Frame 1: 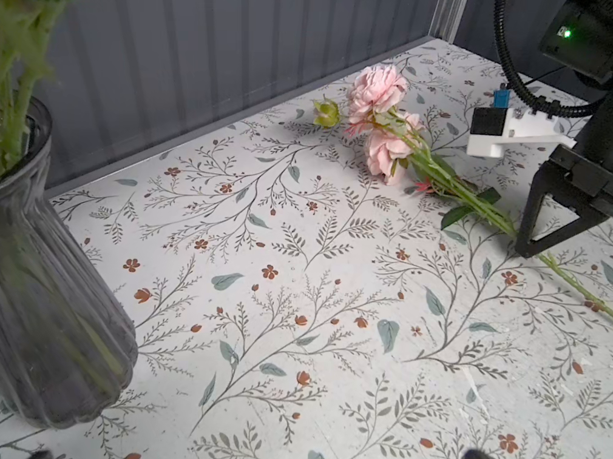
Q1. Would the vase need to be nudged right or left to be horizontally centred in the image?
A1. Right

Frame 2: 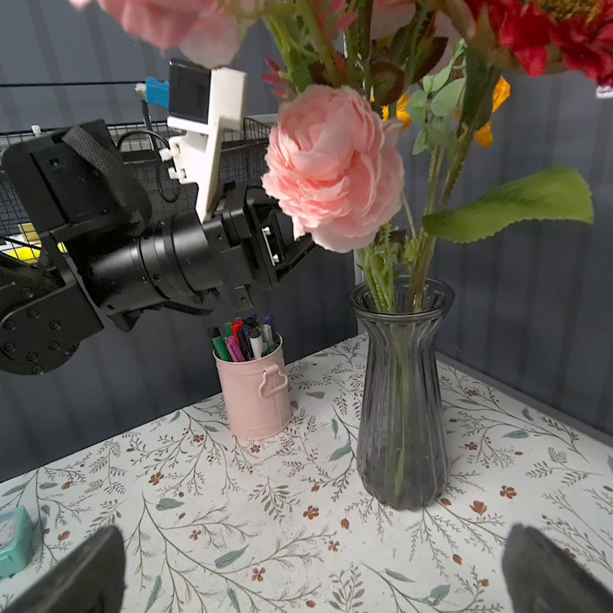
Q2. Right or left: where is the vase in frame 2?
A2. Right

